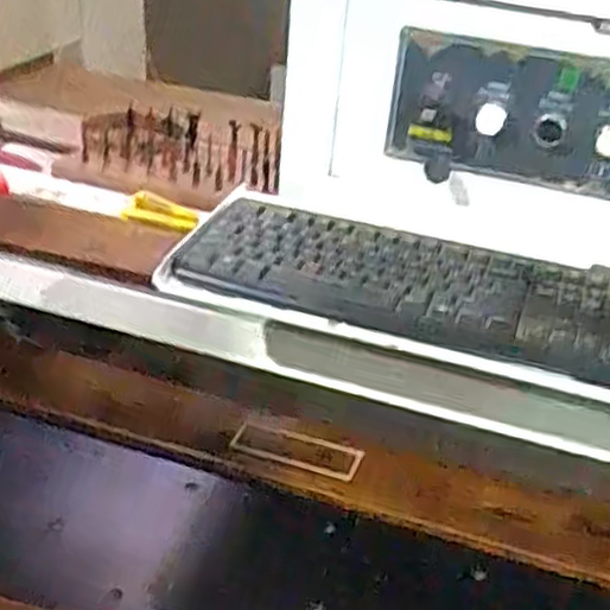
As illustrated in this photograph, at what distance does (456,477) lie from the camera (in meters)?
0.784

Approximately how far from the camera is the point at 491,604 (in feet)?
2.359

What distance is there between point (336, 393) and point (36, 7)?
3.405ft

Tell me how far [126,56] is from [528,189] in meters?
0.983

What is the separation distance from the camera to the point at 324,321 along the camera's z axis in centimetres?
65.4

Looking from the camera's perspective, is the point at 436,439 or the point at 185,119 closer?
the point at 436,439

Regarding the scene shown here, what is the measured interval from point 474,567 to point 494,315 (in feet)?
0.794

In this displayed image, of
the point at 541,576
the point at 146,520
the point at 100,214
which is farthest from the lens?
the point at 100,214

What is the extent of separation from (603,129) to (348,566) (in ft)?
1.532

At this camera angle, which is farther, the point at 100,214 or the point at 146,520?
the point at 100,214

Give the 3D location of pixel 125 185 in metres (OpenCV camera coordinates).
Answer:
(-0.227, -0.149, 1.055)

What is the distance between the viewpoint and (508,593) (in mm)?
716

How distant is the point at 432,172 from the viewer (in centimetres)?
81.4

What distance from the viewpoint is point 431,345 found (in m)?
0.630

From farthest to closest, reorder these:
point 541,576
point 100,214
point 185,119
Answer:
point 185,119, point 100,214, point 541,576

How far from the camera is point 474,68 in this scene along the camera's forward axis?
2.515 ft

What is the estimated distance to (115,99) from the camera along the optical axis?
141.6 cm

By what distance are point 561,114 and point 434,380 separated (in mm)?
269

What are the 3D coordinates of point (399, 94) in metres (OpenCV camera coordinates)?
(0.090, -0.199, 0.800)

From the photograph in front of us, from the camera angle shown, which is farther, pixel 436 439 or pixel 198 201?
pixel 198 201

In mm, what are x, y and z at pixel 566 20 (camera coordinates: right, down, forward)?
(230, -248, 742)

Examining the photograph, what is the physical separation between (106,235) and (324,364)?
0.312 metres

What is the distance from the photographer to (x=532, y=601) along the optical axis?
71.1 cm
